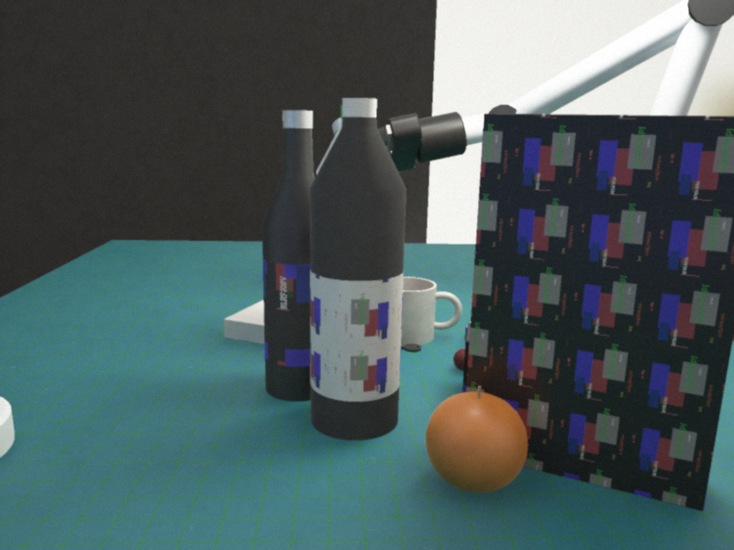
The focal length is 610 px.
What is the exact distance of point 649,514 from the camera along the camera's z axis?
47.3cm

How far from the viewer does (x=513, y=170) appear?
19.13 inches

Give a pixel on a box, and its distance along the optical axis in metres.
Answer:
(607, 292), 0.474 metres

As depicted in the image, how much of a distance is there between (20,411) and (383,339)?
14.94 inches

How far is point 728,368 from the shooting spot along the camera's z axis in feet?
2.516

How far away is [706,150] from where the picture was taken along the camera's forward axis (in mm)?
426

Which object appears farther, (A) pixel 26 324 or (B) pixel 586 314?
(A) pixel 26 324

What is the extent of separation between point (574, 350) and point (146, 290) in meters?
0.798

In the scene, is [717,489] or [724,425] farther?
[724,425]

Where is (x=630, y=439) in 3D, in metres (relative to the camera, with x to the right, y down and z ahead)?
(0.211, 0.132, 0.490)

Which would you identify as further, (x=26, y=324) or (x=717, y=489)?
(x=26, y=324)

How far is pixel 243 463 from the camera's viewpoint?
0.533m

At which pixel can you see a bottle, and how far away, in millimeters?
(289, 266), 617 millimeters

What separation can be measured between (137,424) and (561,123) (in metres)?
0.473

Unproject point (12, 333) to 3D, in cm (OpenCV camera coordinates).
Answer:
(-48.8, 8.0, 84.2)

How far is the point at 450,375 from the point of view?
730 millimetres

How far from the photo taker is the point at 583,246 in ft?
1.558

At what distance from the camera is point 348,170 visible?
525 mm

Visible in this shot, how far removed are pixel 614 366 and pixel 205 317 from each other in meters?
0.624
